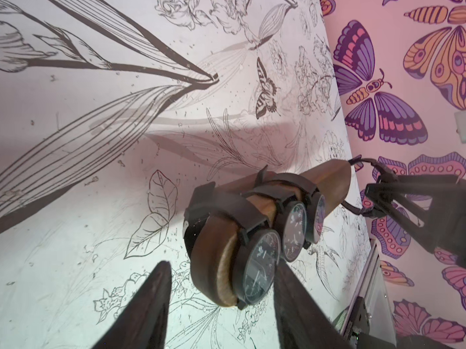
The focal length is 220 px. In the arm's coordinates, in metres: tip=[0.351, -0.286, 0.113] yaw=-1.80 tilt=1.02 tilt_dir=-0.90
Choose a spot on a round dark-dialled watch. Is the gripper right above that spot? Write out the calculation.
Round dark-dialled watch: at (291, 217)
Spot straight below the gripper: (127, 248)
Error right in the image ≈ 0.069 m
Error up in the image ≈ 0.020 m
Image right, in the arm's axes = (cos(yaw), sin(yaw)) = (cos(-1.80), sin(-1.80)) = (-0.227, -0.974)
Image up, in the arm's axes = (-sin(yaw), cos(yaw)) = (0.974, -0.227)
Move = error right × image right + error up × image up = 0.069 × (-0.227, -0.974) + 0.020 × (0.974, -0.227) = (0.004, -0.072) m
Goal = tip + move = (0.351, -0.286) + (0.004, -0.072) = (0.355, -0.358) m
Length of the move = √(0.004² + (-0.072)²) = 0.072 m
Lined up (within 0.02 m)? 0.072 ≥ 0.02, so no
